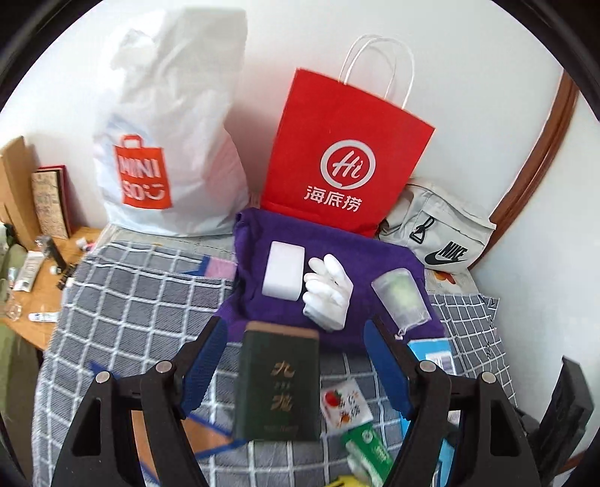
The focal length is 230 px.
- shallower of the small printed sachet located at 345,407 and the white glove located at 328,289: The small printed sachet.
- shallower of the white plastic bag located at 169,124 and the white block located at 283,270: The white plastic bag.
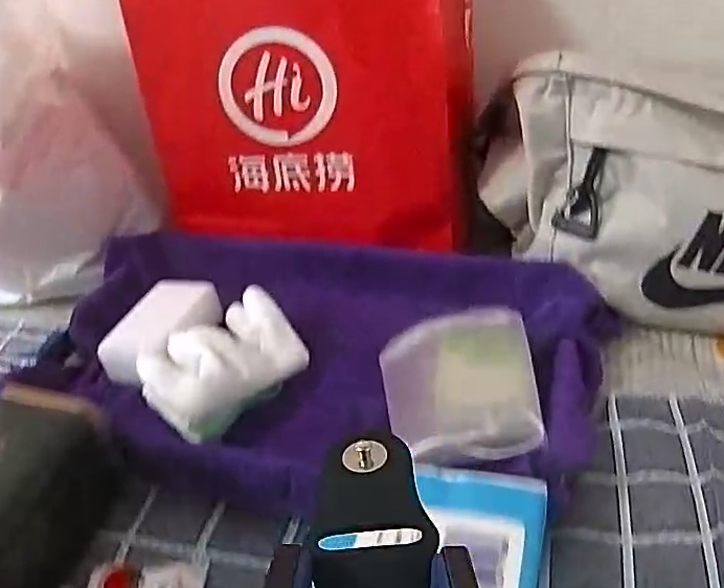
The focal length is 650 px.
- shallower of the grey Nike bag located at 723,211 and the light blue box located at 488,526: The light blue box.
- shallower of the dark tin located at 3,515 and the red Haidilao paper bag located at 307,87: The dark tin.
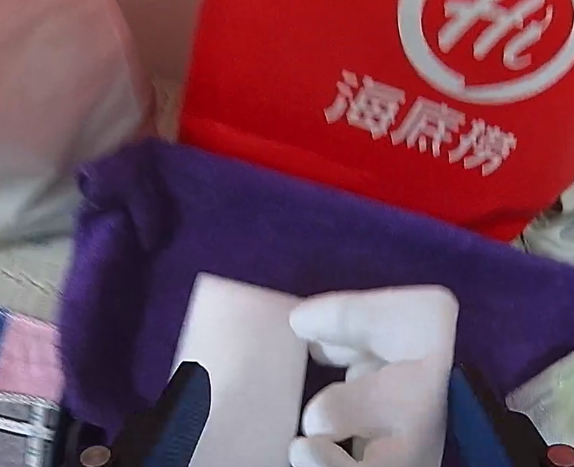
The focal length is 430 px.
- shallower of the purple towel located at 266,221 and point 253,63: Point 253,63.
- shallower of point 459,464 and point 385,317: Point 385,317.
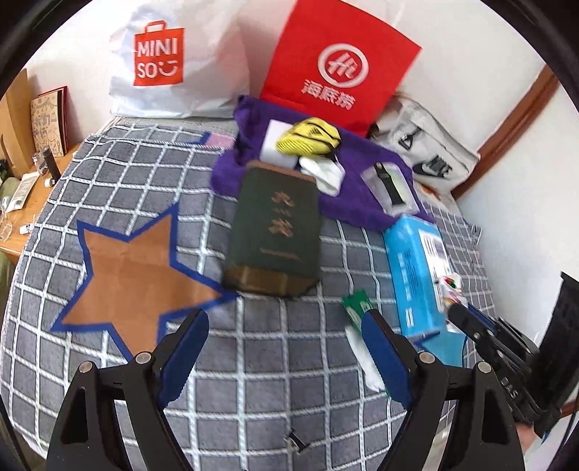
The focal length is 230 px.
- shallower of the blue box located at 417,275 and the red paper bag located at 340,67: The blue box.
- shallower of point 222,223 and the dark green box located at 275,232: The dark green box located at 275,232.
